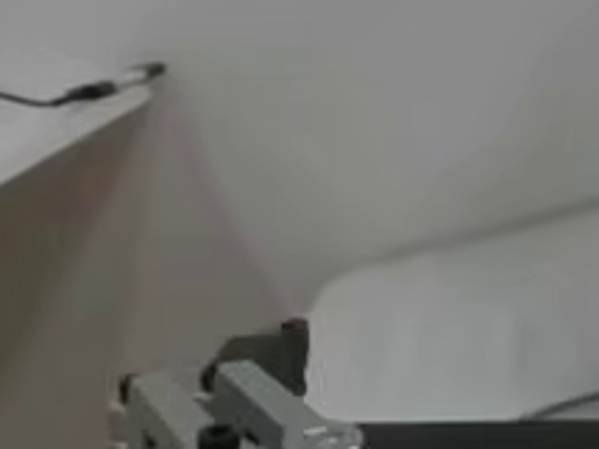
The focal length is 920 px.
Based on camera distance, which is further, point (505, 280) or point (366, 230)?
point (366, 230)

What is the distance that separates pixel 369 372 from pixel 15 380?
0.455 meters

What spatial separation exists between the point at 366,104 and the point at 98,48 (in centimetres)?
23.6

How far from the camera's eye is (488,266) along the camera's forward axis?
71.3cm

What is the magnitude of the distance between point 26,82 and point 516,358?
0.507 meters

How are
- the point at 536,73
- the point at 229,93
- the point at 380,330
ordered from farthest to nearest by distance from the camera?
the point at 229,93, the point at 536,73, the point at 380,330

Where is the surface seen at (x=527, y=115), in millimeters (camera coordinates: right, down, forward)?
(190, -89, 739)

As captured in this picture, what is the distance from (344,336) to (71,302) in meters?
0.324

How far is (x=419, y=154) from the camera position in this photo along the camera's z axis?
773mm

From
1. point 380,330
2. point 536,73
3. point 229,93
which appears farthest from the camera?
point 229,93

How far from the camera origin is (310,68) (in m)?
0.771

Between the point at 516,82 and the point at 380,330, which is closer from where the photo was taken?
the point at 380,330

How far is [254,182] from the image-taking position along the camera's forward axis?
81.8 cm

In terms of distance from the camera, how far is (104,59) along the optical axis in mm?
814

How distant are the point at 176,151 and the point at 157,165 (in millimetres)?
23

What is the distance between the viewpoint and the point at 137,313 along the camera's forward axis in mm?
889

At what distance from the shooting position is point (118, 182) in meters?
0.850

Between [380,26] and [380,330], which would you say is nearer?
[380,330]

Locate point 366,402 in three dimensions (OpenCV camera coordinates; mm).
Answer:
(43, 108, 579)

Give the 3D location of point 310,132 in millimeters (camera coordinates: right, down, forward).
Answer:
(11, -79, 790)

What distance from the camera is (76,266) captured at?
888mm

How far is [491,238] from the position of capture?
0.762m

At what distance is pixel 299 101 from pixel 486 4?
0.587 feet
